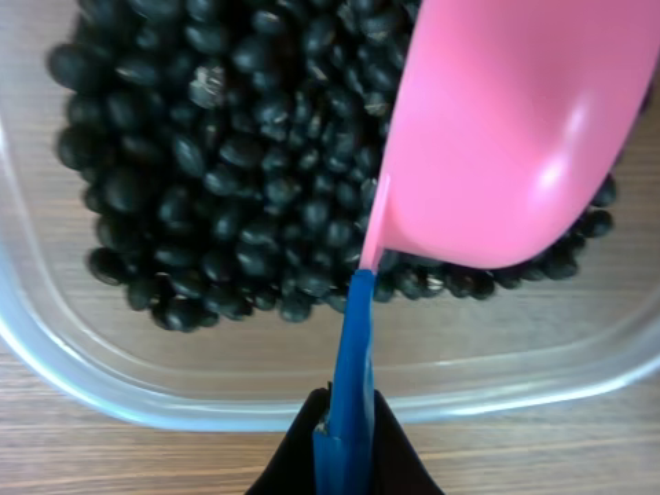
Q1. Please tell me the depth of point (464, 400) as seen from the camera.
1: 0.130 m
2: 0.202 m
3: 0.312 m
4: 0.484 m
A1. 2

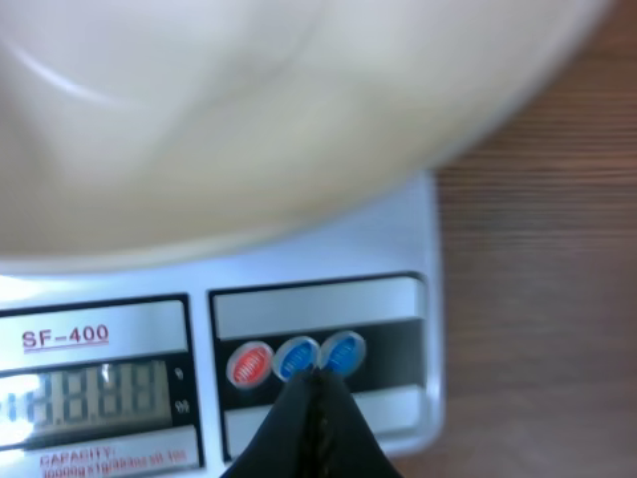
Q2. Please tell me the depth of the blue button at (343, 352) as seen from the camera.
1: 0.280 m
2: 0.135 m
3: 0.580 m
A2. 2

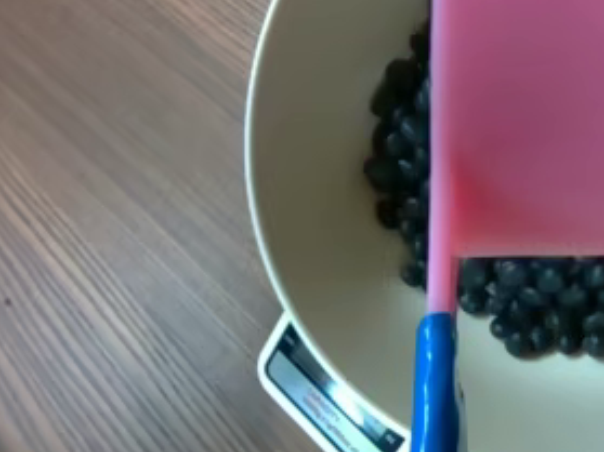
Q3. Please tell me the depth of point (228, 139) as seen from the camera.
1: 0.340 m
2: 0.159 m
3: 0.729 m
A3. 1

